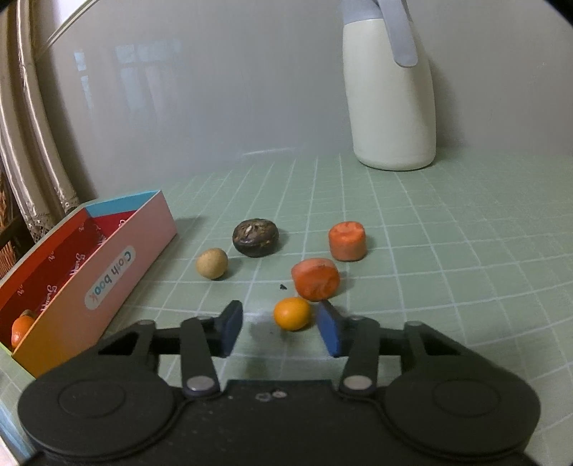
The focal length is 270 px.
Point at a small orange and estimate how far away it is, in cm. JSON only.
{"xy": [292, 313], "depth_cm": 15.5}
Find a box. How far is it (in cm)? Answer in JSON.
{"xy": [107, 265], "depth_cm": 20.0}
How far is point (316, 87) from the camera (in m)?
0.400
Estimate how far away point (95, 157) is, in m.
0.575
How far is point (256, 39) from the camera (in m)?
0.365
